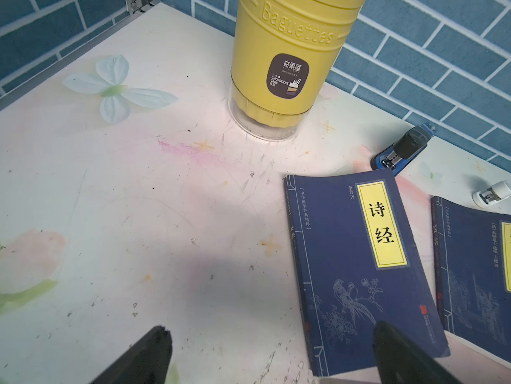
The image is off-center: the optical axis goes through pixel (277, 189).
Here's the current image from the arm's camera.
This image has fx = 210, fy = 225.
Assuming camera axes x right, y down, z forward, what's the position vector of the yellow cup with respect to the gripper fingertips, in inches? (0.6, -7.3, 3.4)
